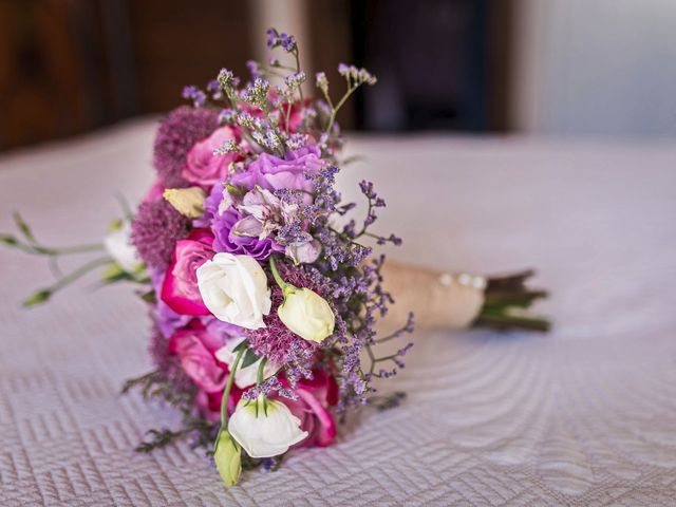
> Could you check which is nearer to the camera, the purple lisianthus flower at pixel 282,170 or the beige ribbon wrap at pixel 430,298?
The closer one is the purple lisianthus flower.
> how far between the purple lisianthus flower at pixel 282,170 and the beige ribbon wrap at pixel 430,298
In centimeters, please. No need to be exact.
Best guess: 30 centimeters.
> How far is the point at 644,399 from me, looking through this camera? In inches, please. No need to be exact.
31 inches, roughly.
